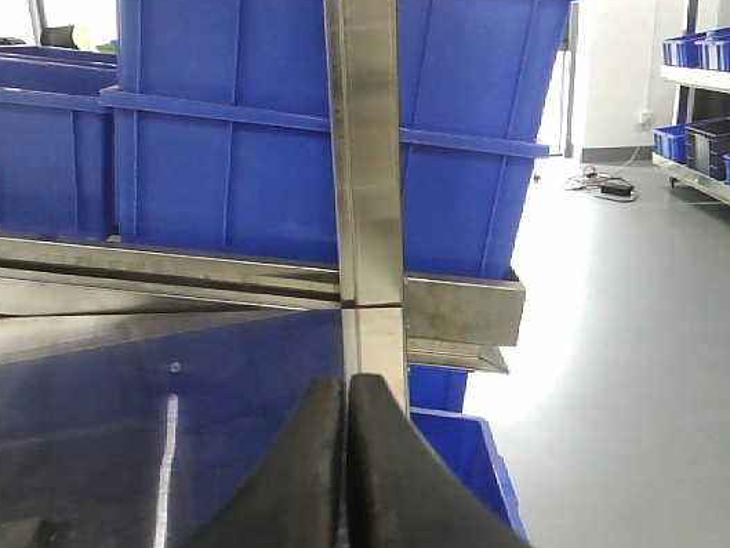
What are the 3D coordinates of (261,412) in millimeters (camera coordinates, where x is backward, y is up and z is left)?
(-493, -100, 75)

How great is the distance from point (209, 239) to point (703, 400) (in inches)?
79.39

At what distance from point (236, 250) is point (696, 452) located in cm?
174.6

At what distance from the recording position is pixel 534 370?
2.481 meters

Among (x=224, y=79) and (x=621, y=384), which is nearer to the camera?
(x=224, y=79)

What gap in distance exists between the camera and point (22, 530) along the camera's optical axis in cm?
36.3

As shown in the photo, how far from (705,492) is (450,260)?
4.823 feet

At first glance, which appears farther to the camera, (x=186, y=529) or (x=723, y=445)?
(x=723, y=445)

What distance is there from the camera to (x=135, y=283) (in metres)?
0.709

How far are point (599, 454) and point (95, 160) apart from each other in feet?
5.624

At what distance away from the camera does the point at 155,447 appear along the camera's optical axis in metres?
0.451

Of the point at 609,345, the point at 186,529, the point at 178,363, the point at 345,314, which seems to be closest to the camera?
the point at 186,529

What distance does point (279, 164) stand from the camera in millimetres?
732

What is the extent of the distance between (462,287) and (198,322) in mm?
281

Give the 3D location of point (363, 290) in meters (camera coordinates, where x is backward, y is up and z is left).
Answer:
(-0.679, -0.017, 0.001)

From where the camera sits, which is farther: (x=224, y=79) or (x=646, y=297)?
(x=646, y=297)

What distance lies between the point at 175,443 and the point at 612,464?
1.776 meters

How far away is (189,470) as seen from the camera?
428mm

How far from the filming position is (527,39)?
2.269 feet

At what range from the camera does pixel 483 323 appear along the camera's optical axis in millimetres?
747

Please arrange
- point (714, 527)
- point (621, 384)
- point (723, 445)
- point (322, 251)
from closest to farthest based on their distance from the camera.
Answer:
point (322, 251) < point (714, 527) < point (723, 445) < point (621, 384)

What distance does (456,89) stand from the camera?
70.6 cm

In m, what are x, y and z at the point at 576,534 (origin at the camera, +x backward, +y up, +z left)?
(-1.713, -0.640, -0.517)
